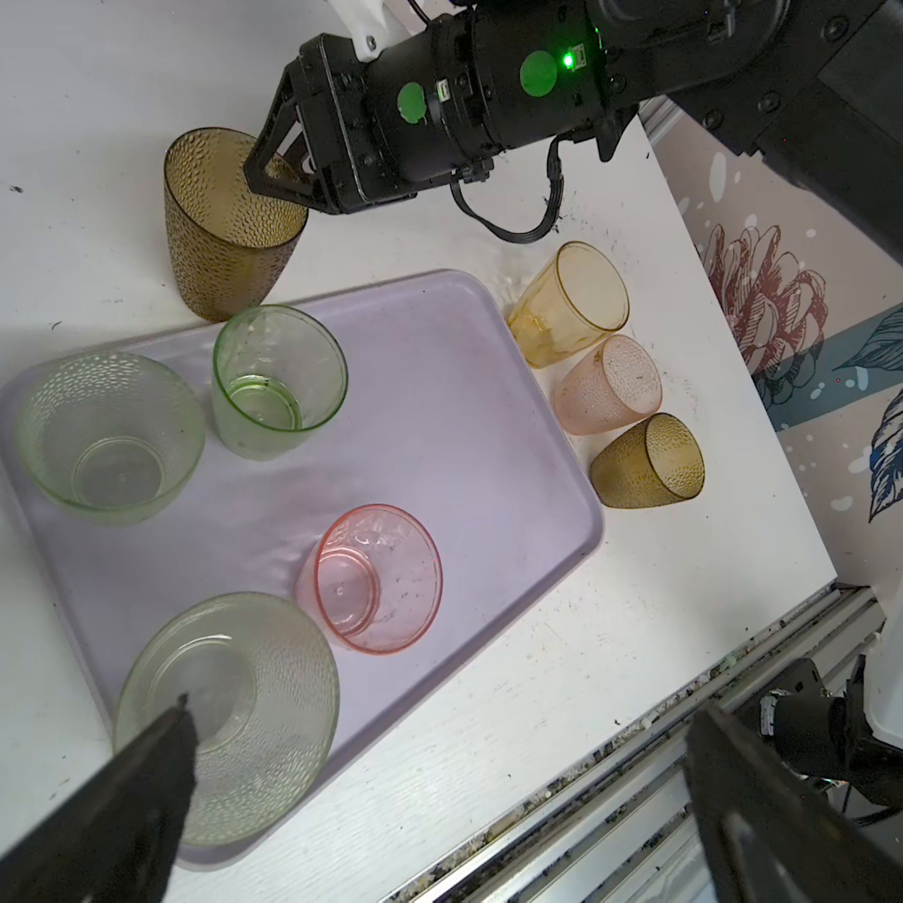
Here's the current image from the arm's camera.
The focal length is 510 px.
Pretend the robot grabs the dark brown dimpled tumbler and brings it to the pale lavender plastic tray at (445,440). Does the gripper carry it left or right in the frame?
Right
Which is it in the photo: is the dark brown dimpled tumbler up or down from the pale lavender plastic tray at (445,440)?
Up
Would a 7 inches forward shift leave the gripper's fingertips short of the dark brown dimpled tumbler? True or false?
True
